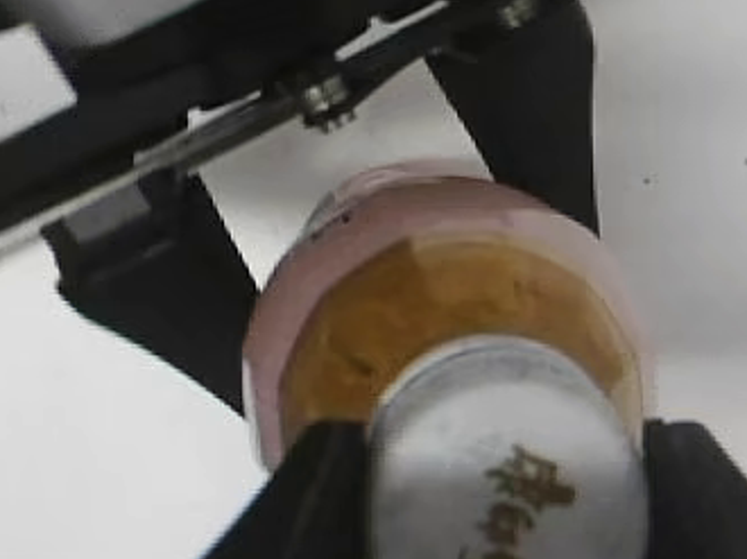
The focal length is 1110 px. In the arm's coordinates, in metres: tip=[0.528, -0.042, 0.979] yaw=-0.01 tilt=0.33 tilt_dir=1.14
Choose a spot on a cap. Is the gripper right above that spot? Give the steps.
Cap: pixel (508, 530)
Going straight down, the gripper lands at: (508, 508)
Error right in the image ≈ -0.003 m
Error up in the image ≈ 0.006 m
Image right, in the arm's axes = (cos(yaw), sin(yaw)) = (cos(-0.01), sin(-0.01)) = (1.000, -0.010)
Image up, in the arm's axes = (-sin(yaw), cos(yaw)) = (0.010, 1.000)
Move = error right × image right + error up × image up = -0.003 × (1.000, -0.010) + 0.006 × (0.010, 1.000) = (-0.003, 0.006) m
New position = tip + move = (0.528, -0.042) + (-0.003, 0.006) = (0.525, -0.036) m
Distance to move = √((-0.003)² + 0.006²) = 0.007 m
Lined up (within 0.02 m)? 0.007 < 0.02, so yes
